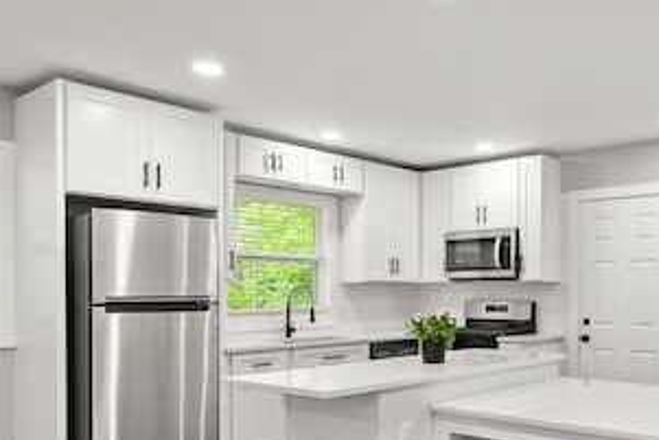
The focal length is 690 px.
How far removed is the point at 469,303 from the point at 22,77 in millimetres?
3707

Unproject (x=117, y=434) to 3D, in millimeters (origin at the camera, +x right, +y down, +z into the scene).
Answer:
(-1127, 1182, 3960)

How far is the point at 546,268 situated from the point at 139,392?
3.13 m

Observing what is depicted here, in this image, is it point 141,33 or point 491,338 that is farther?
point 491,338

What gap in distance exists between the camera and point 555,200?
5.52 metres

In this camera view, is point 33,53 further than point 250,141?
No

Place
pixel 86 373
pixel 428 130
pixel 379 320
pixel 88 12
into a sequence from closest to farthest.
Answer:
pixel 88 12 → pixel 86 373 → pixel 428 130 → pixel 379 320

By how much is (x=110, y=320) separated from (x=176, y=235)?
1.96 feet

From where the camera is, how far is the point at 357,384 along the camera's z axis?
2727mm

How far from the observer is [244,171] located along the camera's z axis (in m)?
5.14

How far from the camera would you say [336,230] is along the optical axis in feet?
20.0

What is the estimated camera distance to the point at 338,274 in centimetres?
607

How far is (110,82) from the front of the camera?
426 cm

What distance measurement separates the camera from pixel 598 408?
2.67 meters

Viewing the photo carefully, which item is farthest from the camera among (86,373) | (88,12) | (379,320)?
(379,320)

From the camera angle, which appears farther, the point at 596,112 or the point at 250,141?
the point at 250,141

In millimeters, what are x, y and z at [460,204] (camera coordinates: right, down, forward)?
(1152, -132, 5995)

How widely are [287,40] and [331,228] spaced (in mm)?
2759

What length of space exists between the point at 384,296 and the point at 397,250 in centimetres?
55

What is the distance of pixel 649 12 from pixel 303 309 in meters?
3.75

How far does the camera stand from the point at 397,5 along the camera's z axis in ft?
9.82

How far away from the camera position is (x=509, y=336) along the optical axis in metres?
5.44

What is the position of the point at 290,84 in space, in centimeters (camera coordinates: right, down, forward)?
(-19, -75, 416)
